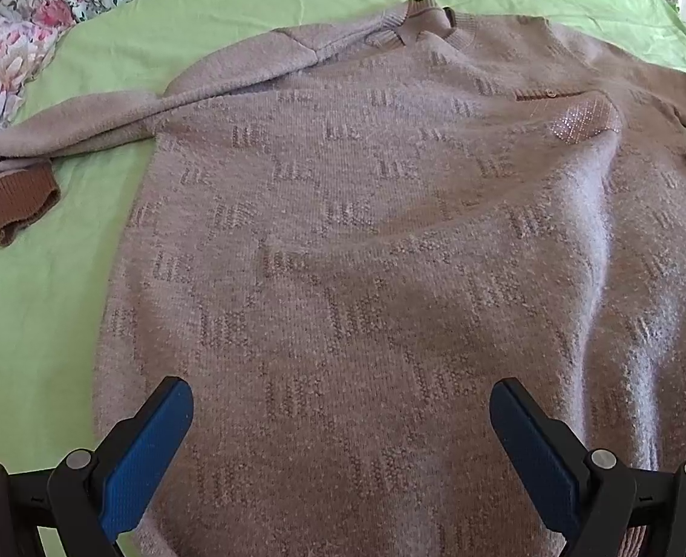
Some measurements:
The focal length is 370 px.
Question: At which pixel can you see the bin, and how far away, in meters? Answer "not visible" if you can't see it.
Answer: not visible

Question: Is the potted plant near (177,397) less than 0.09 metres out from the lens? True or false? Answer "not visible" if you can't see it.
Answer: not visible

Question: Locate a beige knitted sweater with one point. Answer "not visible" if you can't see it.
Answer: (409,291)

